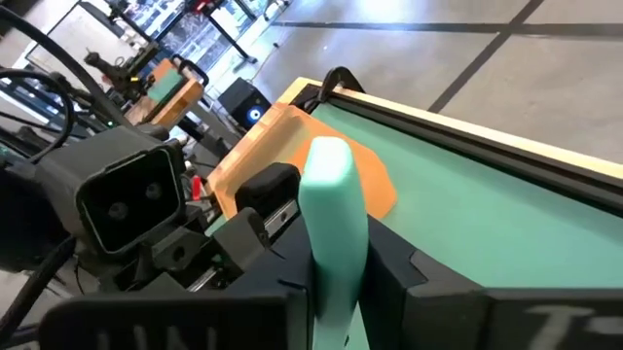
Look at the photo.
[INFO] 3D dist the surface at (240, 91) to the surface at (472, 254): 6.9 ft.
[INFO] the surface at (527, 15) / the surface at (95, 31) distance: 11.5 ft.
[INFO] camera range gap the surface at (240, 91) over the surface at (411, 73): 1.1 ft.
